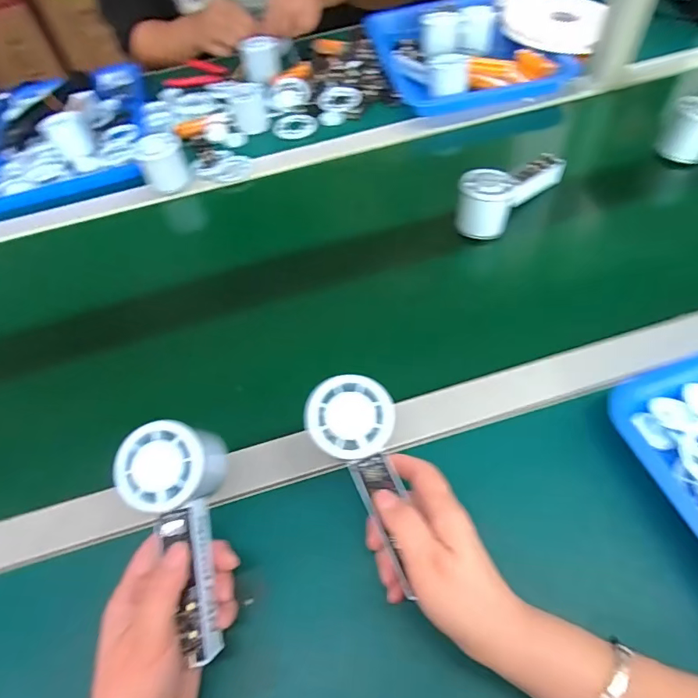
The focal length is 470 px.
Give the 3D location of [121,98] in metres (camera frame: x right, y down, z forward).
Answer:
(-0.392, -0.431, 0.801)

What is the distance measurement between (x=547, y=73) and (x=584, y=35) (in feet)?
0.323

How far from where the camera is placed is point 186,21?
0.815 metres

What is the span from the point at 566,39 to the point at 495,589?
776mm

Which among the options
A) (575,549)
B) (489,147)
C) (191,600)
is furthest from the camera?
(489,147)

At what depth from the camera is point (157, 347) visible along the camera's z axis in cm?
65.3

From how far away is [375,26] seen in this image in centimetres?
82.7

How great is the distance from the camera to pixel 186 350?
0.674 m

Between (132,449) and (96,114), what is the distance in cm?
65.6

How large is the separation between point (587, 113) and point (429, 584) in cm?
77.8

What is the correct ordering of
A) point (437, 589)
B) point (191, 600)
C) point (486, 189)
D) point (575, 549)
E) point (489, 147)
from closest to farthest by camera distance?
point (437, 589) < point (191, 600) < point (575, 549) < point (486, 189) < point (489, 147)

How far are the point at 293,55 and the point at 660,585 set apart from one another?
93.2cm

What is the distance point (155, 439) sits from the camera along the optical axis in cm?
31.0

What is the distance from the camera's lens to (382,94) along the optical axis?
28.64 inches

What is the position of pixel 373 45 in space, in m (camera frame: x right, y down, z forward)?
(0.042, -0.514, 0.789)

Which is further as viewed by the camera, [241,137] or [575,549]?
[241,137]

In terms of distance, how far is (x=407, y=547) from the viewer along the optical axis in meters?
0.286

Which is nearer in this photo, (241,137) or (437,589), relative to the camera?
(437,589)

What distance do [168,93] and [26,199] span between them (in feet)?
0.972

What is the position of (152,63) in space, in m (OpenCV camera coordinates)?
(-0.364, -0.529, 0.862)

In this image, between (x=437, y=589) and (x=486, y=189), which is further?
(x=486, y=189)

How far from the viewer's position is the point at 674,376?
38.5cm

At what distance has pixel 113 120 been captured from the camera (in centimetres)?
76.0
